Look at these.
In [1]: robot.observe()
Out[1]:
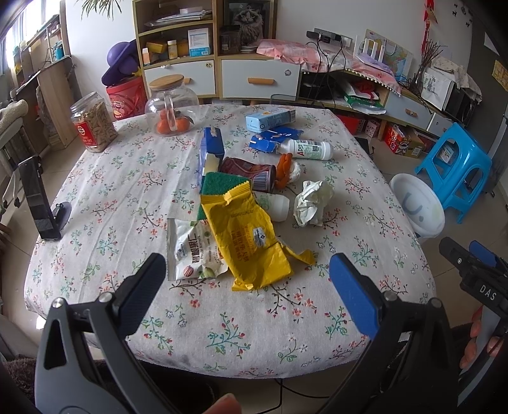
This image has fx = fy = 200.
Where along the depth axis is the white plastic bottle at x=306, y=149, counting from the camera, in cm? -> roughly 35.1 cm
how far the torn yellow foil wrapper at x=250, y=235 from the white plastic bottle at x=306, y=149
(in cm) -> roughly 22.3 cm
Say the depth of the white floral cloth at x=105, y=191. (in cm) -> roughly 30.5 cm
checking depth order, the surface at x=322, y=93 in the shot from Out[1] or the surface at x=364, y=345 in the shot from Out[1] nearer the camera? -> the surface at x=364, y=345 in the shot from Out[1]
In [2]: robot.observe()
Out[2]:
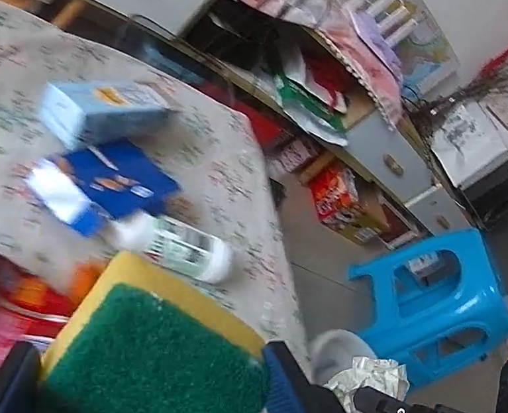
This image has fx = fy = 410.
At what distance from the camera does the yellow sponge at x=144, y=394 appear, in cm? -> roughly 9.3 cm
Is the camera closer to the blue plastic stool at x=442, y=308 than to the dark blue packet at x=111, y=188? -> nope
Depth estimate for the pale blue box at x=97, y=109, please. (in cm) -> roughly 28.3 cm
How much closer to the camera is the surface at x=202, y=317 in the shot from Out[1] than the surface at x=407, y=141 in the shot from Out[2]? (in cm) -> 101.1 cm
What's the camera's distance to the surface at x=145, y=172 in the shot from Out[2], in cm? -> roughly 31.1 cm
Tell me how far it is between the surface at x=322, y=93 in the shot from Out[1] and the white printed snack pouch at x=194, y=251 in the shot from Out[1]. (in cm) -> roughly 97.5 cm
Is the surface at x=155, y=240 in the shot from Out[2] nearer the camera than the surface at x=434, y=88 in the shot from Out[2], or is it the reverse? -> the surface at x=155, y=240 in the shot from Out[2]
